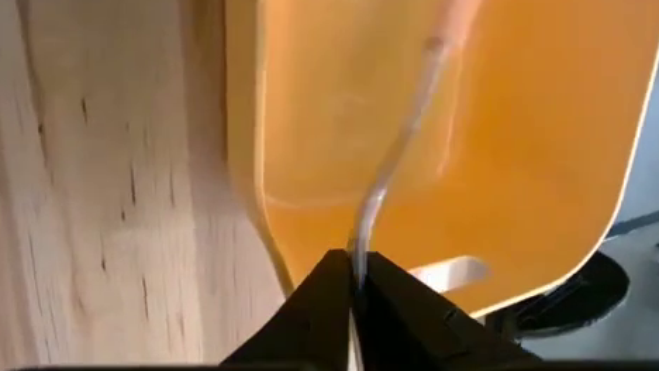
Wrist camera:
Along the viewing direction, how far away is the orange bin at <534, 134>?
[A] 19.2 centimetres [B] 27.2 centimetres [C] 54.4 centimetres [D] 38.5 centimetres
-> A
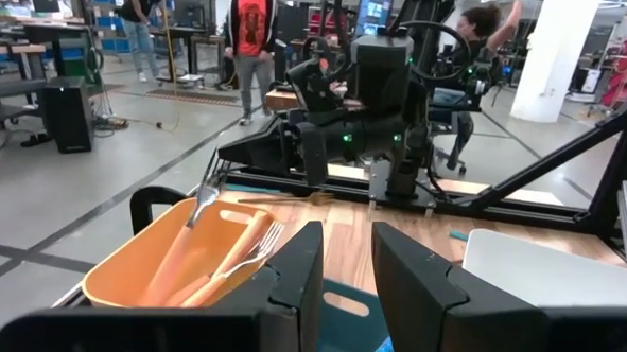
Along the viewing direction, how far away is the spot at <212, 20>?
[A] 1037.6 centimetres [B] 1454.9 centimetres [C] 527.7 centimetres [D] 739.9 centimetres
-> C
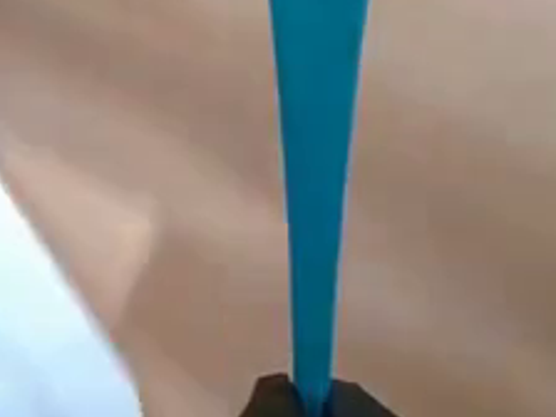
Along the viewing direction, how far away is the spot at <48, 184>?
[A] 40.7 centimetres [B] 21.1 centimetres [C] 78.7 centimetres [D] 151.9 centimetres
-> B
